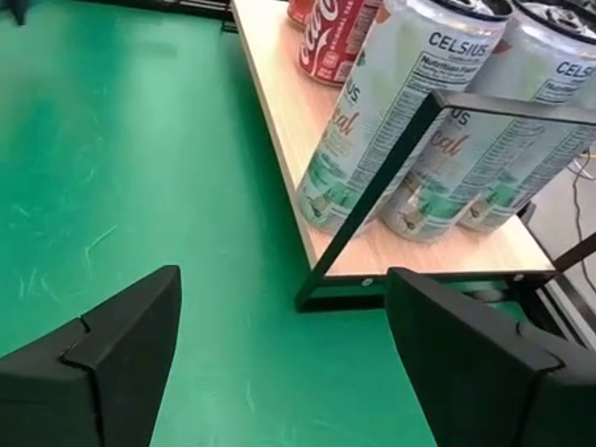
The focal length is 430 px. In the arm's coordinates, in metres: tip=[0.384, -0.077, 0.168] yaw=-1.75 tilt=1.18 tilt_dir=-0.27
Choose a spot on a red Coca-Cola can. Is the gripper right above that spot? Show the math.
Red Coca-Cola can: at (326, 56)
Spot straight below the gripper: below the image
Offset right in the image: about 0.080 m
Offset up in the image: about 0.323 m
Image right, in the arm's axes = (cos(yaw), sin(yaw)) = (cos(-1.75), sin(-1.75)) = (-0.178, -0.984)
Image up, in the arm's axes = (-sin(yaw), cos(yaw)) = (0.984, -0.178)
Move = offset right * image right + offset up * image up = 0.080 * (-0.178, -0.984) + 0.323 * (0.984, -0.178) = (0.304, -0.136) m
New position = tip + move = (0.384, -0.077) + (0.304, -0.136) = (0.688, -0.213) m
Length of the move = sqrt(0.304^2 + (-0.136)^2) = 0.333 m
Lined up (within 0.02 m)? 0.333 >= 0.02, so no
